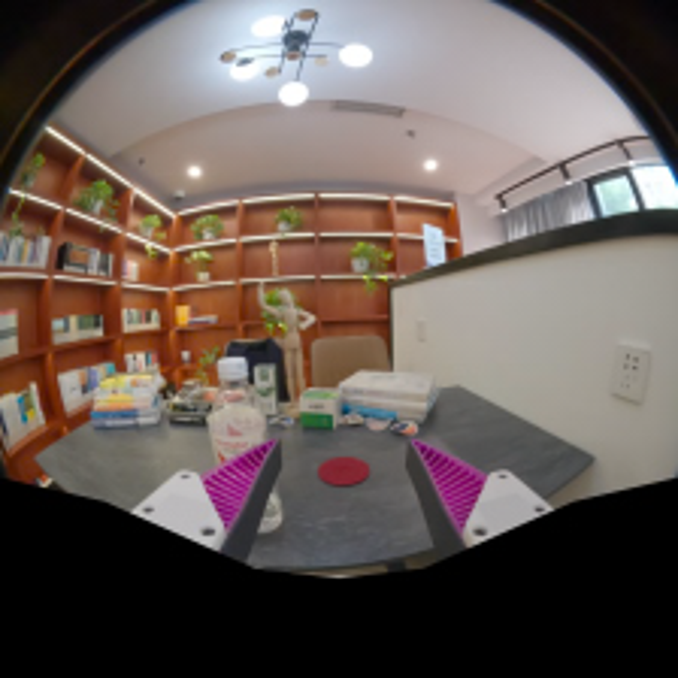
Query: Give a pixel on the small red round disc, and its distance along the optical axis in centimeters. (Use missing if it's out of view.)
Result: 343,470, 41.1 cm
